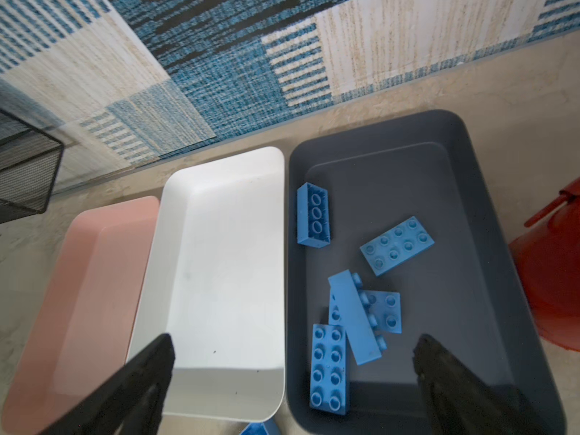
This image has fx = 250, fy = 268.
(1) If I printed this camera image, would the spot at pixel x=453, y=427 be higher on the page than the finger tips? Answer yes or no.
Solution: No
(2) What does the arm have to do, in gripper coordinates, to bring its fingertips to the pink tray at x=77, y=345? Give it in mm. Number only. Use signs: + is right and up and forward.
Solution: (-307, -224, +174)
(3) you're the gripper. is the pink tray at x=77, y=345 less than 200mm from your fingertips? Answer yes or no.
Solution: No
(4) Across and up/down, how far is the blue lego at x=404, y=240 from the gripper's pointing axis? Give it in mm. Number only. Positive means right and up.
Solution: (+111, -44)
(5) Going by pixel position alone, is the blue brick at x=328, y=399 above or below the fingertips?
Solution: Below
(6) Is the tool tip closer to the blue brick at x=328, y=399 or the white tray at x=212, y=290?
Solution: blue brick
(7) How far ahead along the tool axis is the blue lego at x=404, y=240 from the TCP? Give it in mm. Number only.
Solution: 144
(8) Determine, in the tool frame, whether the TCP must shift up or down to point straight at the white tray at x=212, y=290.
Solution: down
